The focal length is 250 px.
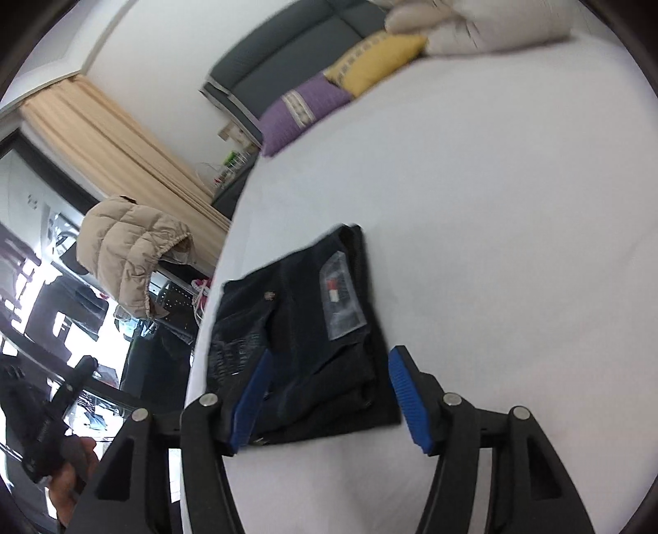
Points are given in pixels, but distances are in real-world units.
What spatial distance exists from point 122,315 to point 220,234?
0.892 m

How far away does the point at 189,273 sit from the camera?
1.350 metres

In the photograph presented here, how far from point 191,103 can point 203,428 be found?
2.083 metres

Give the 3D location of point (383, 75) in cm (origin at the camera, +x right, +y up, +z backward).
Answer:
(22.0, 82.9, -76.3)

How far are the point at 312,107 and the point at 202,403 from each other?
109.8cm

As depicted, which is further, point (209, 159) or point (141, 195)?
point (209, 159)

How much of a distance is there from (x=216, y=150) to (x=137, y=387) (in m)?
1.732

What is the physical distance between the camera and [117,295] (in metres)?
0.875

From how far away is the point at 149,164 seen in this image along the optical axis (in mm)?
1255

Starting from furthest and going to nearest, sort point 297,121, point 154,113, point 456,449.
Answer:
point 154,113 > point 297,121 > point 456,449

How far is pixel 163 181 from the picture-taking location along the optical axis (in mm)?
1331

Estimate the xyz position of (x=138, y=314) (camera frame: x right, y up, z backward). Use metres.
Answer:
(-0.903, -0.164, -0.953)

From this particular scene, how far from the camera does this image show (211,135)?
156.0 cm

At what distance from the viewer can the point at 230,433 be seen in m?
0.065

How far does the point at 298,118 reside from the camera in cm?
88.8

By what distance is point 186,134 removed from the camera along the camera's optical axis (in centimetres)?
149.2

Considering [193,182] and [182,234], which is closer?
[182,234]

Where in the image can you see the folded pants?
(300, 337)
